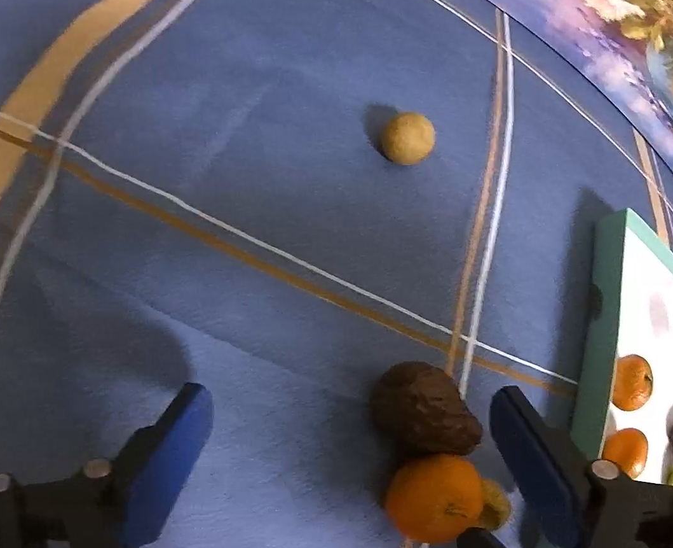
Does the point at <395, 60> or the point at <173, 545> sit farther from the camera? the point at <395, 60>
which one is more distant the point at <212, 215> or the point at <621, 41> the point at <621, 41>
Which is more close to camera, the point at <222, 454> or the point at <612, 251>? the point at <222, 454>
